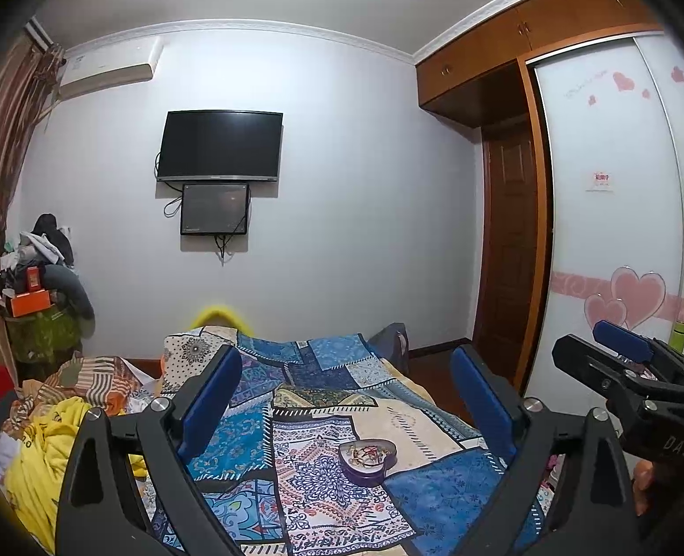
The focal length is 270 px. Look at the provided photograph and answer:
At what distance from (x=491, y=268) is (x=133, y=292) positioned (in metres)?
2.621

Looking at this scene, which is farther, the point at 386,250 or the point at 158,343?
the point at 386,250

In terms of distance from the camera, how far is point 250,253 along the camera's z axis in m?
1.536

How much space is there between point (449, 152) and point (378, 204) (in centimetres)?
85.1

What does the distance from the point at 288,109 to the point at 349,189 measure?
0.670 metres

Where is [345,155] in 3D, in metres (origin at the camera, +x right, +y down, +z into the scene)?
(0.021, -0.797, 1.648)

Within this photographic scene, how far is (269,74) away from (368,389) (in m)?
1.855

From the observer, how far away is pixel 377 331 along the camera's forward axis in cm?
193.3

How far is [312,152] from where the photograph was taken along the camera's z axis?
1570mm

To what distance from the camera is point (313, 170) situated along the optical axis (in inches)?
62.65

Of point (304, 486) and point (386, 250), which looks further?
point (386, 250)

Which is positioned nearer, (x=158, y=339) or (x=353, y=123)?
(x=158, y=339)

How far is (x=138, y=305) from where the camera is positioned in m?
1.310

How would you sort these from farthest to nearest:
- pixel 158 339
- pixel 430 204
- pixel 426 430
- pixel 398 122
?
pixel 430 204
pixel 398 122
pixel 158 339
pixel 426 430

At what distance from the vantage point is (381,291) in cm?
189.2

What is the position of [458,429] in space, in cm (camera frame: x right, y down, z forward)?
(24.3, 31.9, 46.8)

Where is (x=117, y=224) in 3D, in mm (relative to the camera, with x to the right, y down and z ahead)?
(-1347, -313, 1189)

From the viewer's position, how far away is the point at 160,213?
129.4cm

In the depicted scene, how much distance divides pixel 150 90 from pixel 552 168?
2.350 meters

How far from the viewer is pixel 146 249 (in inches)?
50.84

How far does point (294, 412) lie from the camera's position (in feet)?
1.686

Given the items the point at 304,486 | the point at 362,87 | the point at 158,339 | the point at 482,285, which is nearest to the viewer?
the point at 304,486

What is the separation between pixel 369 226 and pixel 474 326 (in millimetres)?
1342
